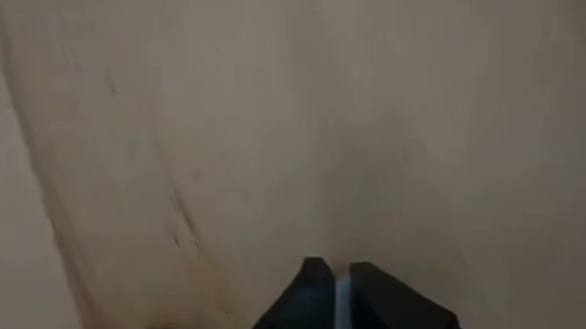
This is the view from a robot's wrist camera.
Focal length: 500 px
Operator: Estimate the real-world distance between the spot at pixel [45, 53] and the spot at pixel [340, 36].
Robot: 69 mm
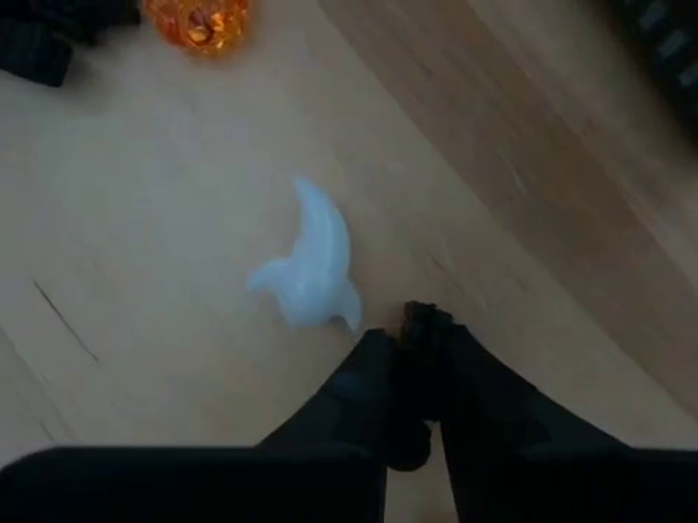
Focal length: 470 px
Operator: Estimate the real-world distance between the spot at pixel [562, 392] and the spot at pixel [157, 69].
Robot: 112 mm
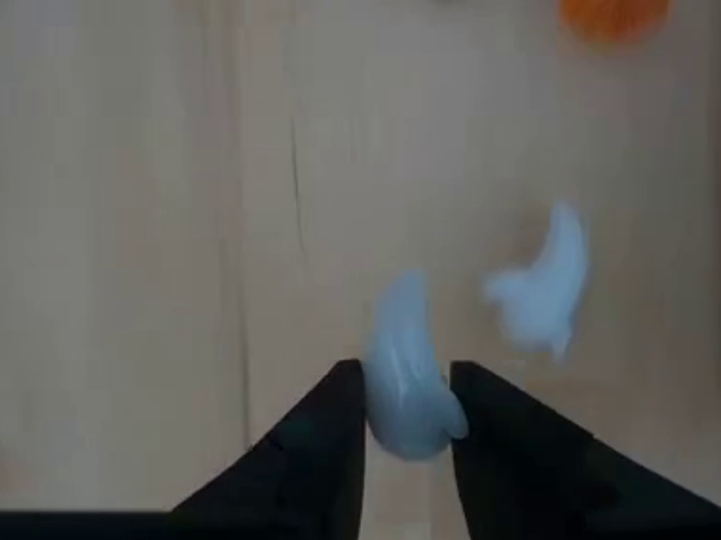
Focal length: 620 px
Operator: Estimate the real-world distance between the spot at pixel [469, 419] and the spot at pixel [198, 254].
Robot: 91 mm
